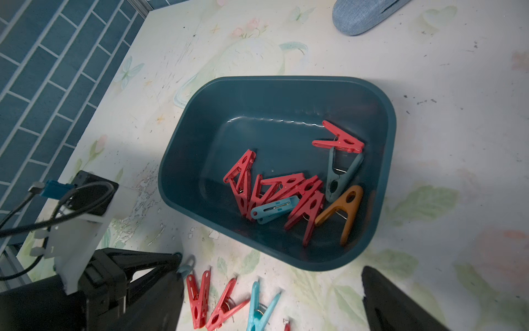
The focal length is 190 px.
Input: If a crop box centered on the red clip at column 197, row 297 were slid until it was centered on the red clothespin at column 348, row 144, would it slide left or right?
Output: right
Input: To widen the gap between the orange clothespin at column 348, row 202 and the pale teal clothespin at column 258, row 317 by nudging only the pale teal clothespin at column 258, row 317, which side of the pale teal clothespin at column 258, row 317 do you touch, left or right, in the camera's view?
Output: right
Input: Ranking the objects by how close they appear to the image's bottom edge, closest first, does the orange clothespin at column 348, row 202 rank above the pale teal clothespin at column 258, row 317?
Output: no
Input: If the gripper ignored the item closer to the image's top edge, which of the red clothespin at column 348, row 144 or the red clip at column 197, row 297 would it pick?
Output: the red clip
Input: Is the statement 'the orange clothespin at column 348, row 202 is to the right of the gripper, as the camera sees it' true or false?
Output: true
Input: If the red clothespin at column 348, row 144 slid straight away from the gripper, which way would it move across this image, left or right?
Output: right
